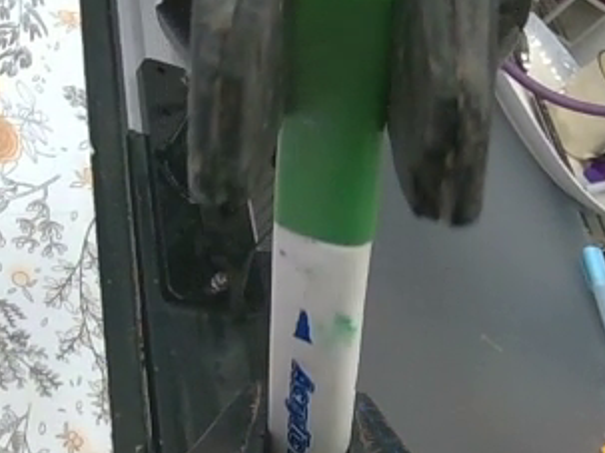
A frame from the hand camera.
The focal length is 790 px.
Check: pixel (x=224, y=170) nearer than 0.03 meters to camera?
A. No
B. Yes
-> A. No
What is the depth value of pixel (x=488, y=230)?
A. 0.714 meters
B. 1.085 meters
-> A. 0.714 meters
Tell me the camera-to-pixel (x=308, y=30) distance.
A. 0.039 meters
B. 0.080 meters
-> B. 0.080 meters
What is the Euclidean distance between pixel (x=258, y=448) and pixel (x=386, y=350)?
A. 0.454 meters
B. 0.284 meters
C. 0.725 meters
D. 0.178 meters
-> A. 0.454 meters
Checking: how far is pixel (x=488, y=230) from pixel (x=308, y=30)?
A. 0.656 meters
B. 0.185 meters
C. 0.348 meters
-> A. 0.656 meters
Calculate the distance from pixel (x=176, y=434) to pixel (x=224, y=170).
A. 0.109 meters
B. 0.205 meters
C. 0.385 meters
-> C. 0.385 meters
